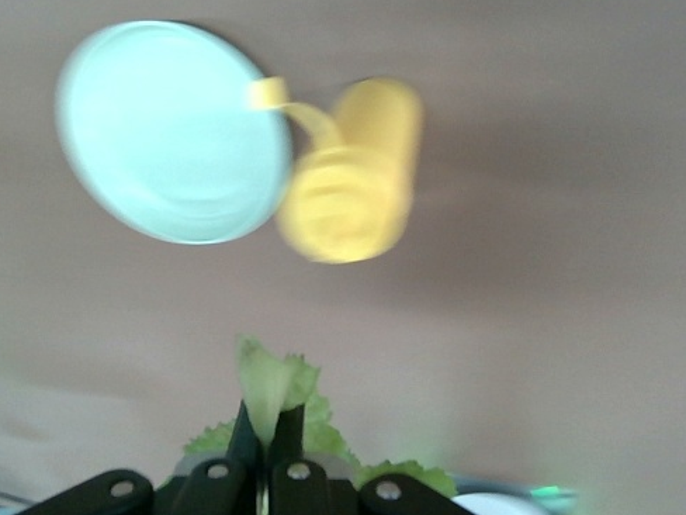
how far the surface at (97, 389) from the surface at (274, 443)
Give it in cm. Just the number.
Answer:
65.2
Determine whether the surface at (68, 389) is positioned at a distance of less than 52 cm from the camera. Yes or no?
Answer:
No.
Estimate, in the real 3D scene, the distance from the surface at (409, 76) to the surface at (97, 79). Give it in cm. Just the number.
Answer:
25.9
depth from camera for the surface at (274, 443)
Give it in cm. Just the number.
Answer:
13.4
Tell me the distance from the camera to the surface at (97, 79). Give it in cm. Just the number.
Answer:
43.9
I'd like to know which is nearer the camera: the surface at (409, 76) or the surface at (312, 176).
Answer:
surface at (312, 176)
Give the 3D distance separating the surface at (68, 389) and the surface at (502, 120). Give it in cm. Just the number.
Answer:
63.3
